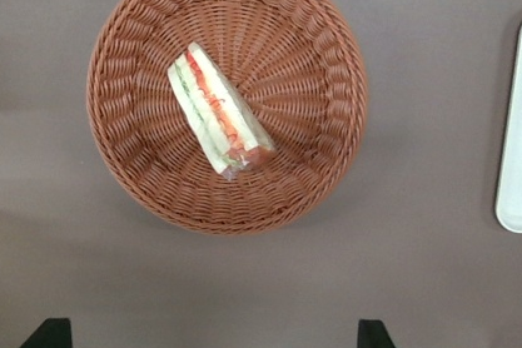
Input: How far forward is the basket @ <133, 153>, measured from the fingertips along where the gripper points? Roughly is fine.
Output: Around 39 cm forward.
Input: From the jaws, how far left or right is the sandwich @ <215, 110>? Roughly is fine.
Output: Looks like 2 cm left.
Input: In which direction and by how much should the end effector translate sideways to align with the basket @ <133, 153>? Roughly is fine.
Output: Roughly 12 cm left.
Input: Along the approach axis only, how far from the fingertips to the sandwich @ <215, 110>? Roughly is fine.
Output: 32 cm more.
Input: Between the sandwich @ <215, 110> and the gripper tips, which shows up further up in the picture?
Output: The sandwich @ <215, 110> is further up in the picture.
